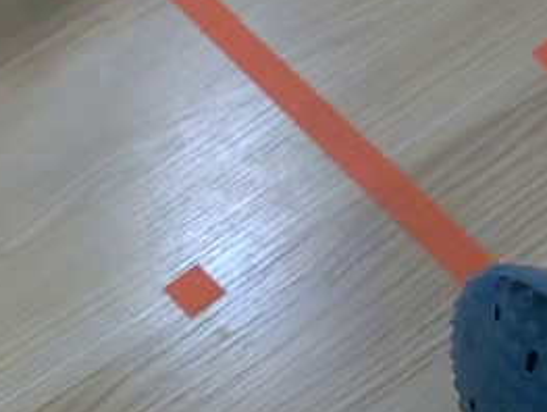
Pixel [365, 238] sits 0.374 m from the camera.
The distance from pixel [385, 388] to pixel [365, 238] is 0.070 m.
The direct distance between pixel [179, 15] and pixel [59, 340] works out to 0.196 m.
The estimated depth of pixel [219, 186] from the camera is 0.389 m.
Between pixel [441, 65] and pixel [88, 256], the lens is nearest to pixel [88, 256].
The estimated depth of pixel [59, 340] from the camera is 0.344 m.
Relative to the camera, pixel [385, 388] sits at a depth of 0.336 m.
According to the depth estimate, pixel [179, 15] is 0.448 m from the camera.
